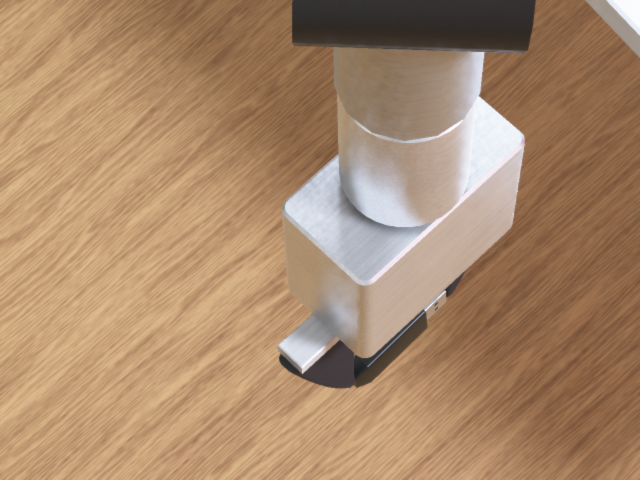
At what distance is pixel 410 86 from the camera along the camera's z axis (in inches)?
22.01

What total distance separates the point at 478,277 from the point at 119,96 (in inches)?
13.39

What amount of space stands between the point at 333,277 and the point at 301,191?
0.097ft

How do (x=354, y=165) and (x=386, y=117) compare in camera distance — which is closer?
(x=386, y=117)

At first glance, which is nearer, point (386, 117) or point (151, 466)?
point (386, 117)

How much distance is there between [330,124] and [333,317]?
1041 mm

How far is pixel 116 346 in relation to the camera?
168.2 centimetres

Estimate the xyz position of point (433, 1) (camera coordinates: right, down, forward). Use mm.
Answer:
(29, -60, 512)

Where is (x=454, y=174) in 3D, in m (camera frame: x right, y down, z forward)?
(0.041, -0.020, 0.622)

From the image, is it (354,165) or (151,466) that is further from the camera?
(151,466)

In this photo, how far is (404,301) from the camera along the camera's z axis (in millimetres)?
678

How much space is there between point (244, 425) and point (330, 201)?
1035 mm

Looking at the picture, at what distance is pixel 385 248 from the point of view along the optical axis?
2.107 feet

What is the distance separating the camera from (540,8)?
5.698 ft

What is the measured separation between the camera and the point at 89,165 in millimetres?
1711

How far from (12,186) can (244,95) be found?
210 mm

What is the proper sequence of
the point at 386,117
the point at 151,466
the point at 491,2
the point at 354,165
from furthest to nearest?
1. the point at 151,466
2. the point at 354,165
3. the point at 386,117
4. the point at 491,2

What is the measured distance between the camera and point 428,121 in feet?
1.900

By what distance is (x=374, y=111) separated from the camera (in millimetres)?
577

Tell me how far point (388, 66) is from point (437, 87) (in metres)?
0.018

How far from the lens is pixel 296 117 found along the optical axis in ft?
5.638

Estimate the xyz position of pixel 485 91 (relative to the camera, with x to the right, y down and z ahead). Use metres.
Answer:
(0.141, -0.126, 1.723)

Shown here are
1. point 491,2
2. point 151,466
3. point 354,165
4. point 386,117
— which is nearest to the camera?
point 491,2
